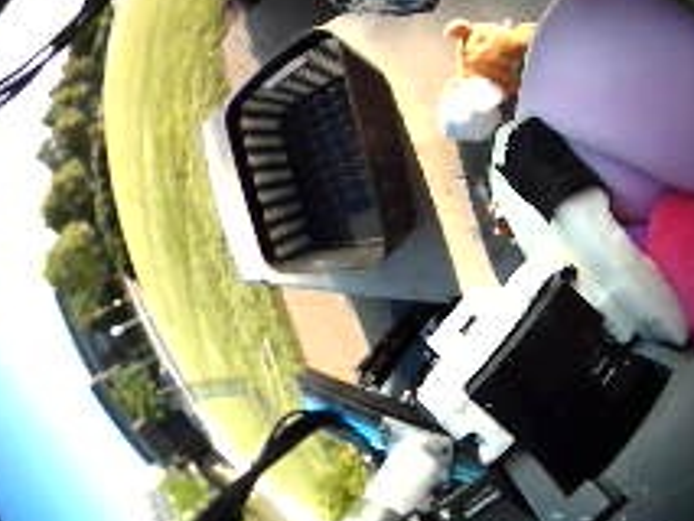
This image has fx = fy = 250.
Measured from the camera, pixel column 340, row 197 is 50 centimetres away.
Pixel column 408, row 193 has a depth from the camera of 41 centimetres.
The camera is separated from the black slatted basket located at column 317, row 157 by 50 centimetres.
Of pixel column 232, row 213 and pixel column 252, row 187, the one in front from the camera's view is pixel column 252, row 187.
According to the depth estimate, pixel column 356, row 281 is 57 centimetres from the camera.
